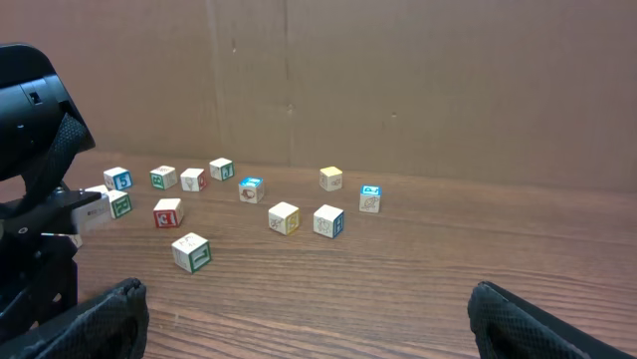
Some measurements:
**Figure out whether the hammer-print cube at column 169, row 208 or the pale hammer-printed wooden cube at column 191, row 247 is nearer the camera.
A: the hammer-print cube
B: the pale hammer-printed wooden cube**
B

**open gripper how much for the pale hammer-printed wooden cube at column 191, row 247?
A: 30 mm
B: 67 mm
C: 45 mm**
C

